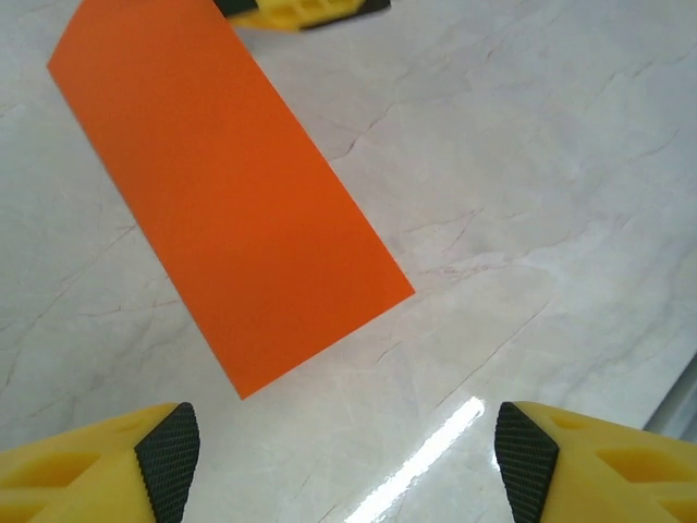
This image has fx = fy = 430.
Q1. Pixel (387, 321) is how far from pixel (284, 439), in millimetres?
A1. 77 mm.

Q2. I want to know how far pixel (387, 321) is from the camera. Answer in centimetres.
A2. 22.5 cm.

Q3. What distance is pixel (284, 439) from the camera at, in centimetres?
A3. 19.5 cm.

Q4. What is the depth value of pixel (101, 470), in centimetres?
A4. 6.4 cm.

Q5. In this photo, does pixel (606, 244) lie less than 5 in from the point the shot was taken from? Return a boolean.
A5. False

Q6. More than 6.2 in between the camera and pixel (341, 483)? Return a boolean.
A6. True

